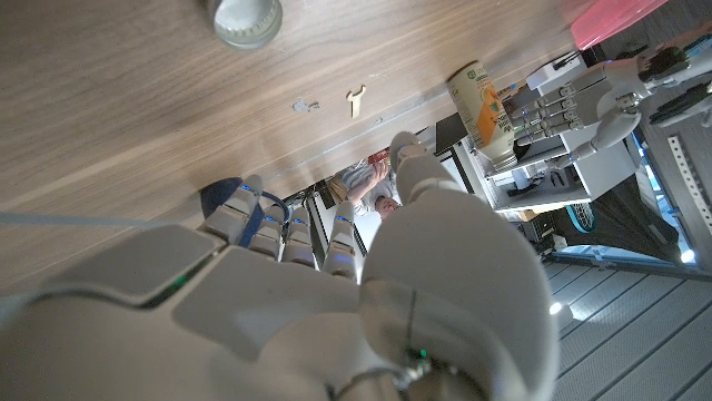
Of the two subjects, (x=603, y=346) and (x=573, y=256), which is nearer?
(x=603, y=346)

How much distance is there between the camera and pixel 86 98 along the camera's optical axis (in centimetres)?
14.7

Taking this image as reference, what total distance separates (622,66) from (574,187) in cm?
197.1

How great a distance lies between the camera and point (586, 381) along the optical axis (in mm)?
1458

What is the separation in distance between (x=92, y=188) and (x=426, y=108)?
56.3 cm

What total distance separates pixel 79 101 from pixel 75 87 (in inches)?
0.49

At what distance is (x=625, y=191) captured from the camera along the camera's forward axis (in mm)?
1835

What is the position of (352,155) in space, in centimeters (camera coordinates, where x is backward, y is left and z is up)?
(-62.6, -0.2, 12.0)

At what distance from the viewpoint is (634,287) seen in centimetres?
189.3

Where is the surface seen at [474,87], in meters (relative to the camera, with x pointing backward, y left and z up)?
(-0.423, -0.211, 0.189)

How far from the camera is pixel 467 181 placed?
8.534 ft

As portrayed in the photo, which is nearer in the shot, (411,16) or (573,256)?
(411,16)

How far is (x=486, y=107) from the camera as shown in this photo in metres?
0.421

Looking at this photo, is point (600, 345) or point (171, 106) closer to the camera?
point (171, 106)

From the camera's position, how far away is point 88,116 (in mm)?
158

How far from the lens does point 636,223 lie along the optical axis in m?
1.843

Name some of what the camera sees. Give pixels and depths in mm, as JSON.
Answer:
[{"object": "small silvery bottle cap", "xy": [246, 17], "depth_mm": 140}]

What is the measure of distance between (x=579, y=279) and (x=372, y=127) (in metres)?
2.813
